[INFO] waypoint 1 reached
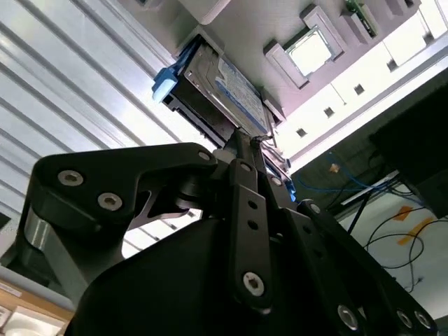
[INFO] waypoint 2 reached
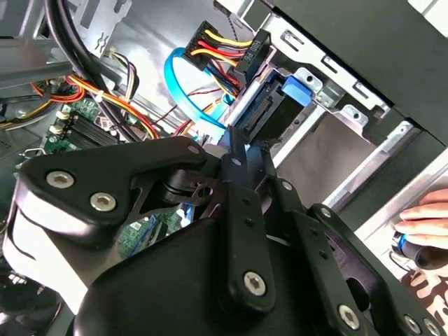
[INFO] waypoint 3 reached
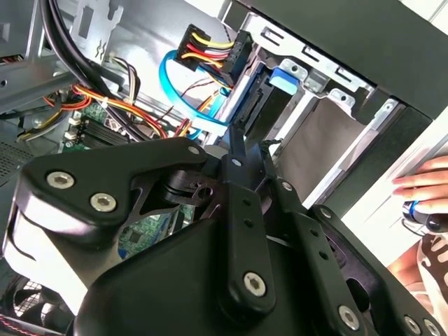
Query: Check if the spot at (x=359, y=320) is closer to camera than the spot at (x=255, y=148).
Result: yes
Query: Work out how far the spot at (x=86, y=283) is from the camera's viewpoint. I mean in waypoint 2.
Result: 61 mm
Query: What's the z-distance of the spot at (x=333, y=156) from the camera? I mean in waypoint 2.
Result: 237 mm
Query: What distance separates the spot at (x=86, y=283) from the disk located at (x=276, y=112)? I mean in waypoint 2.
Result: 136 mm
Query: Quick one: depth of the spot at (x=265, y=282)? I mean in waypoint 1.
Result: 66 mm
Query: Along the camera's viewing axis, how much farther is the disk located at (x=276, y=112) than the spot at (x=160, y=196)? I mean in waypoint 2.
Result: 58 mm
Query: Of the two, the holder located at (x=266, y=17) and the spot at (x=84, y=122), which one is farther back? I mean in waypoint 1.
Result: the spot at (x=84, y=122)
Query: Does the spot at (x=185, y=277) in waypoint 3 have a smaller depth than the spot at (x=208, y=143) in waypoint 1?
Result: yes
